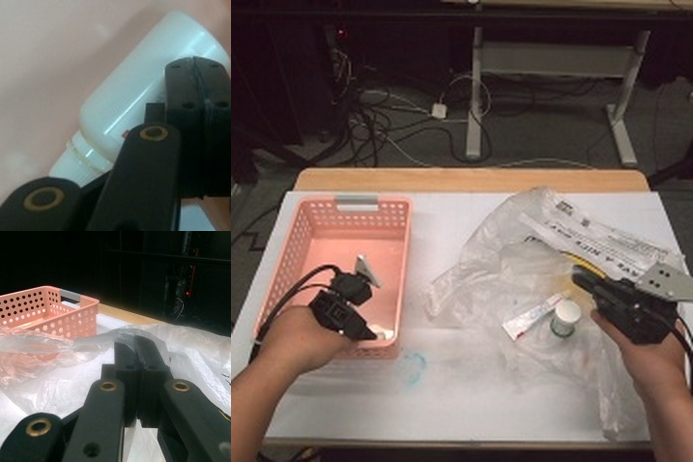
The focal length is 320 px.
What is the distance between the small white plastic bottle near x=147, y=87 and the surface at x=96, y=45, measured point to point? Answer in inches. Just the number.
1.3
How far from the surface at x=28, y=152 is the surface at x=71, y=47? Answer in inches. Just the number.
1.8
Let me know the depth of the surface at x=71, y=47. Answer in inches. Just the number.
5.0
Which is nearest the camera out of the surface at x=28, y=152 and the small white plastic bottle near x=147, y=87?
small white plastic bottle near x=147, y=87
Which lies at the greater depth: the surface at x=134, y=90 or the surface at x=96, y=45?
surface at x=96, y=45
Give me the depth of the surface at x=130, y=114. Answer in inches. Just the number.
4.2
